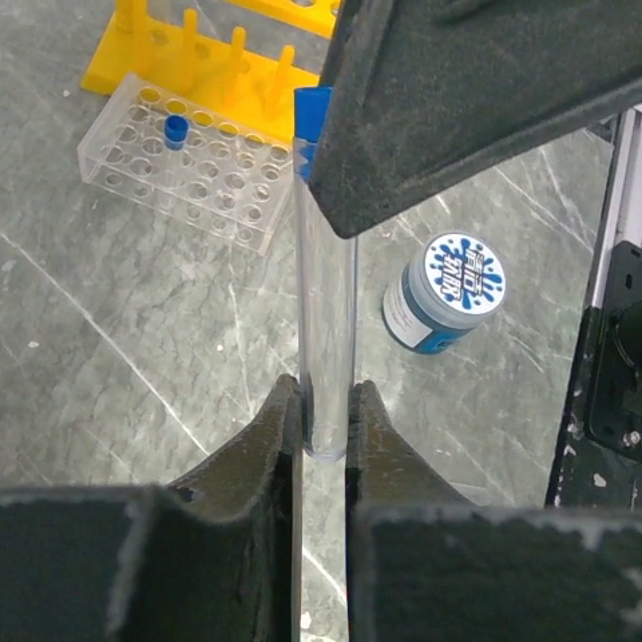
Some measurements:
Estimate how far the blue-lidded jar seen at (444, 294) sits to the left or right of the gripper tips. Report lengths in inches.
Should be 2.3 in right.
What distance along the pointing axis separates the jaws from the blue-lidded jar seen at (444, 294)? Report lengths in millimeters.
It's 163 mm.
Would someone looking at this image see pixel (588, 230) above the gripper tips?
Yes.
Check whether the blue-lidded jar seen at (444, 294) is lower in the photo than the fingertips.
No.
